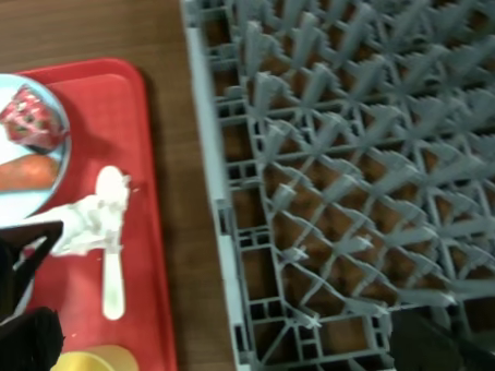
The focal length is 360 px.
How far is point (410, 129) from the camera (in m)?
0.37
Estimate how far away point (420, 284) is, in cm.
34.6
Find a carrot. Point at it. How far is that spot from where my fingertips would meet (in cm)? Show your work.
Where the fingertips would meet: at (222, 325), depth ~ 9.5 cm
Carrot: at (26, 174), depth ~ 35.6 cm
Forward = object depth - fingertip depth = 35.6 - 9.5 = 26.1 cm
Right of the fingertips ~ -19.9 cm
Down from the fingertips ~ -5.6 cm
Straight-line distance = sqrt(forward**2 + right**2 + down**2) = sqrt(26.1**2 + (-19.9)**2 + (-5.6)**2) = 33.3 cm
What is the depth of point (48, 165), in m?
0.36
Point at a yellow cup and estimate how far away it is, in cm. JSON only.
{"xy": [89, 370], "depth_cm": 34.7}
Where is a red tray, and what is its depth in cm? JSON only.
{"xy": [97, 86], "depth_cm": 41.8}
